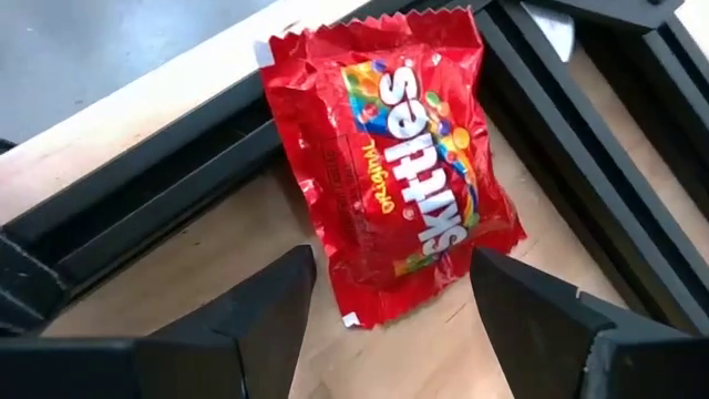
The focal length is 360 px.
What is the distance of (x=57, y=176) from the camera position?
0.317 feet

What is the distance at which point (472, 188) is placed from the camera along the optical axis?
9.9 centimetres

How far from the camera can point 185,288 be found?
0.331 feet

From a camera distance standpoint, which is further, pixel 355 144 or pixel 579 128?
pixel 579 128

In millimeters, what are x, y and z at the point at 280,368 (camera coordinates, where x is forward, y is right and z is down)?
(80, -18, 37)

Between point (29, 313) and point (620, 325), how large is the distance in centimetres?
11.2

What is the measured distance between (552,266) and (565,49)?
74 mm

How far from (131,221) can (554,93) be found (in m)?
0.128

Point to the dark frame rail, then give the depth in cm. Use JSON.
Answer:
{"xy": [166, 190], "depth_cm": 8.9}

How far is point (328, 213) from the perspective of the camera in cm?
9.8

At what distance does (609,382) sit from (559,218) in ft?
0.281

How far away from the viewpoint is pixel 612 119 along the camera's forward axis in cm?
13.9

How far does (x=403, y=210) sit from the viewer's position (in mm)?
96

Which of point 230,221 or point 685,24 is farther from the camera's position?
point 685,24

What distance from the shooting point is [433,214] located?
0.099 metres

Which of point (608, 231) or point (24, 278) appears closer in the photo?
point (24, 278)

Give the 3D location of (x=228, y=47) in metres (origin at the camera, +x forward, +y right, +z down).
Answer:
(0.108, -0.040, -0.046)

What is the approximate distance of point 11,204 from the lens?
9.4cm
